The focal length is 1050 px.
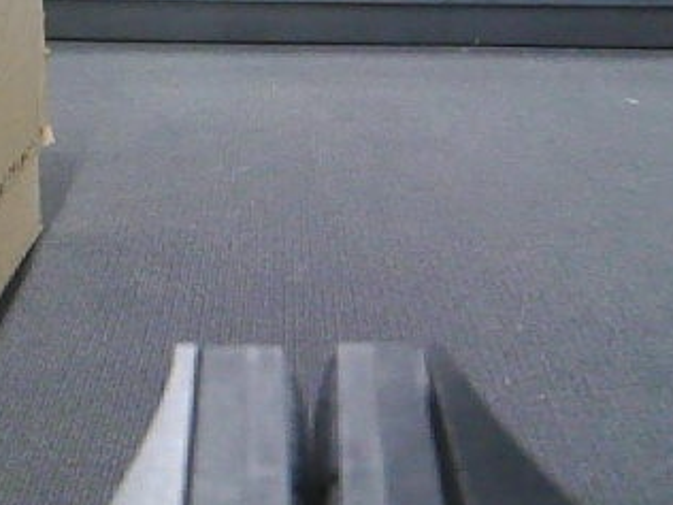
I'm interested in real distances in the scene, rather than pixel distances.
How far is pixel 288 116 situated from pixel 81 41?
28.4 cm

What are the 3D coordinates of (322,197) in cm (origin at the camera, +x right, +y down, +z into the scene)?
(-0.8, -3.3, 62.3)

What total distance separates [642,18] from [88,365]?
69.3 centimetres

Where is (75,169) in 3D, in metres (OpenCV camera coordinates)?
(-0.165, -0.052, 0.660)

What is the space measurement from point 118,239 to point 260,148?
0.17 m

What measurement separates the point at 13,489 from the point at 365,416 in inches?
11.98

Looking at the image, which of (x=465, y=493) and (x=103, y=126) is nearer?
(x=465, y=493)

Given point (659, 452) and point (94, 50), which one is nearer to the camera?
point (659, 452)

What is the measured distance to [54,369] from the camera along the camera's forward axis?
1.451ft

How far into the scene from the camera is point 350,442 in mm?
95

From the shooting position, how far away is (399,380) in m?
0.10

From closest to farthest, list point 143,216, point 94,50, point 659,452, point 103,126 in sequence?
point 659,452, point 143,216, point 103,126, point 94,50

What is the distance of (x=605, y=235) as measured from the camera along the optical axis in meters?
0.58

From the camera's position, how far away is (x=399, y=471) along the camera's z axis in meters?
0.09

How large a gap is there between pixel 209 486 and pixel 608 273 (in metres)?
0.47

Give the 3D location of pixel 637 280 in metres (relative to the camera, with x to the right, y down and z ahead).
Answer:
(0.149, 0.013, 0.535)

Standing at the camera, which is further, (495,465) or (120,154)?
(120,154)

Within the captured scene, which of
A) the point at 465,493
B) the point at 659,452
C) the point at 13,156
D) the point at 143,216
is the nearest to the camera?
the point at 465,493

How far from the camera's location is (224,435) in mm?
96

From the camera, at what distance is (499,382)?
44.2 centimetres

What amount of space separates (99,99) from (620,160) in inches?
15.14

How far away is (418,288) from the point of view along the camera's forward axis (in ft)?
1.69

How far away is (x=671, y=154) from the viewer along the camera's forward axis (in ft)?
2.32
